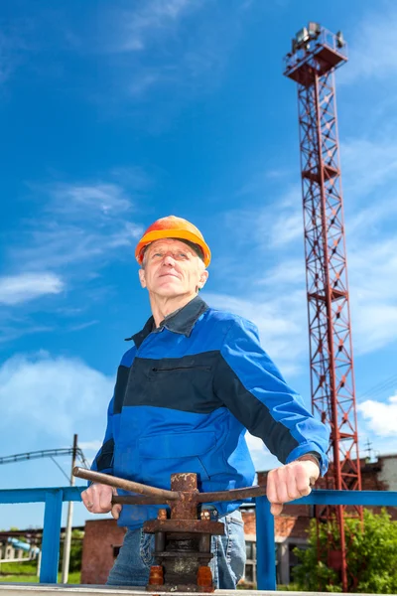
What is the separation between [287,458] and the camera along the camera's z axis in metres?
1.81

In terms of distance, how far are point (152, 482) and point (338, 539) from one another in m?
23.5

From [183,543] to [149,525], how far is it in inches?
4.2

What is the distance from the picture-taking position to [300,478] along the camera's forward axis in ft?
5.65

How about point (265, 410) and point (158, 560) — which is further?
point (265, 410)

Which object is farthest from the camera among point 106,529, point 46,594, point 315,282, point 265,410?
point 315,282

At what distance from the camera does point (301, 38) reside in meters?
32.7

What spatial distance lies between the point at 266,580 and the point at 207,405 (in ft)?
2.56

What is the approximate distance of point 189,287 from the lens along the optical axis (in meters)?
2.56

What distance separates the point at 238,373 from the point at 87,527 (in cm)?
2168

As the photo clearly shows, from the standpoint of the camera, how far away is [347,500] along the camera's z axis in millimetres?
2473

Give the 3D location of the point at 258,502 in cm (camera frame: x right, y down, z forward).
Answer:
(24, 81, 246)

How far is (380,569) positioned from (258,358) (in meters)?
22.4

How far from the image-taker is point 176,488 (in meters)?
1.79

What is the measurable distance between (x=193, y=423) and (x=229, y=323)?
1.26ft

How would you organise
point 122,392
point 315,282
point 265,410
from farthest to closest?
1. point 315,282
2. point 122,392
3. point 265,410

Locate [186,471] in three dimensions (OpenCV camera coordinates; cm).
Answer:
(-4, 57, 202)

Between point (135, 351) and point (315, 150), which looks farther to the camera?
point (315, 150)

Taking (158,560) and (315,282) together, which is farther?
(315,282)

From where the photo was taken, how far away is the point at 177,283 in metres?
2.53

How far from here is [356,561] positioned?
22.5 meters

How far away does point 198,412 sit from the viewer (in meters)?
2.11

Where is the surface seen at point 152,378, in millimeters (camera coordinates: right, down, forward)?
(-165, 289, 2215)
